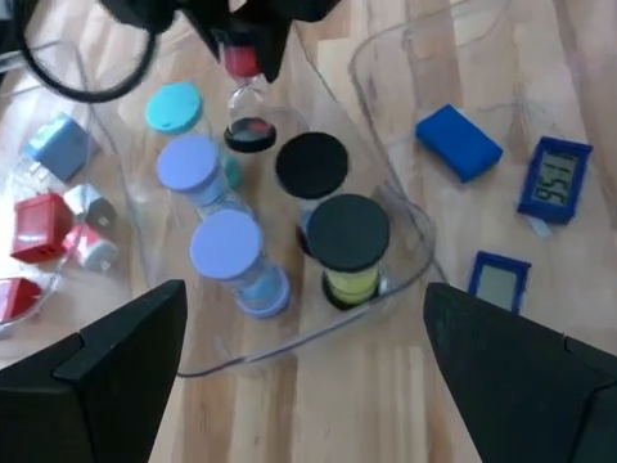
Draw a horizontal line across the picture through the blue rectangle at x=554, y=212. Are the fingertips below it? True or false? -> True.
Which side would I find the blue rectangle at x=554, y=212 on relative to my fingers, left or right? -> Confirmed: right.
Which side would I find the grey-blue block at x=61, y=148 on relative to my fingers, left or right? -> Confirmed: left.
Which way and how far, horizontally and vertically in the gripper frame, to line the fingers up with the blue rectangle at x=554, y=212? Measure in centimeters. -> Move 19.4 cm to the right and 3.0 cm down.
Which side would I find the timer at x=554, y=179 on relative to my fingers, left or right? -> Confirmed: right.
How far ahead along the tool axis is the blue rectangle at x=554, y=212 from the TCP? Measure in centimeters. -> Looks like 18.7 cm.
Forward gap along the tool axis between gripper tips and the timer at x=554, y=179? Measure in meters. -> 0.204 m from the fingertips.
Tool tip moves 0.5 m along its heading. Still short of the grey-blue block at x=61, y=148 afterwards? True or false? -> false
